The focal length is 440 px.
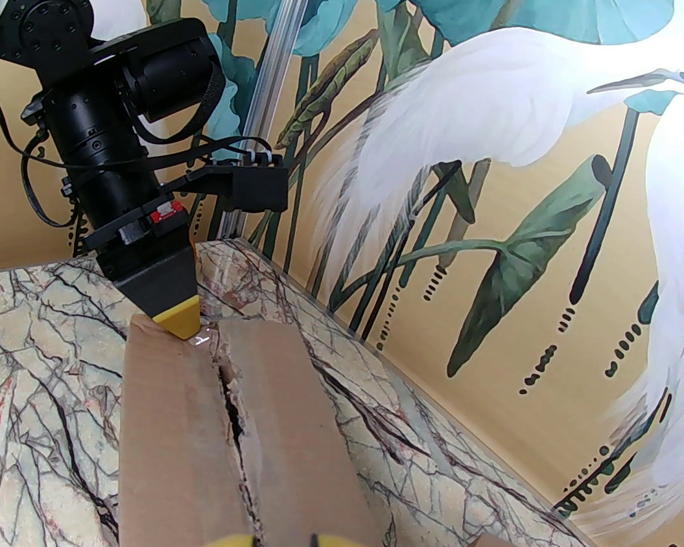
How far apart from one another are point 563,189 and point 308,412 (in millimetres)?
397

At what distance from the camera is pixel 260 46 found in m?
0.707

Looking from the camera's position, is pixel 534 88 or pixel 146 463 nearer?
pixel 146 463

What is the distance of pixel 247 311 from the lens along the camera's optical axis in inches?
24.72

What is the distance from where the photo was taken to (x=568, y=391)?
18.76 inches

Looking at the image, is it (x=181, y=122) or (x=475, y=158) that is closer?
(x=475, y=158)

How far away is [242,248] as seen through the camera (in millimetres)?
798

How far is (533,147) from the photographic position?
0.480 meters

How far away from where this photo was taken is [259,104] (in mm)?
762

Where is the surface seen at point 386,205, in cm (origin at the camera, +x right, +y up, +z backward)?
(6.7, 10.0, -63.9)

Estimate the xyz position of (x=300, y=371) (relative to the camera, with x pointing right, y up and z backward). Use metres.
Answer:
(-0.028, -0.068, -0.299)

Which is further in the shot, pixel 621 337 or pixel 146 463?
pixel 621 337

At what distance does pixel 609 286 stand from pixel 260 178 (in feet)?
1.332

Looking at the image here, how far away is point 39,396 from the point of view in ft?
1.171

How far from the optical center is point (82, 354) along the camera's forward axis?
0.434 metres

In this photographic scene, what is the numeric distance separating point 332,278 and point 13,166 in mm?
555

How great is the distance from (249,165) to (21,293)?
0.421 m

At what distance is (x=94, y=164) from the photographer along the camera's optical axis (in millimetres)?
233

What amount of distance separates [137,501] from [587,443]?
0.520 meters

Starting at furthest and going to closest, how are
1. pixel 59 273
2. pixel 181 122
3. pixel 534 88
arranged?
pixel 181 122
pixel 59 273
pixel 534 88

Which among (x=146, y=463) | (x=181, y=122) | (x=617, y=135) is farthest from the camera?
(x=181, y=122)

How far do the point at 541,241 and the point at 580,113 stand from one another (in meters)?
0.169

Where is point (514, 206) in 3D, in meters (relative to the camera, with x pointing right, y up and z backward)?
(0.217, 0.085, -0.508)
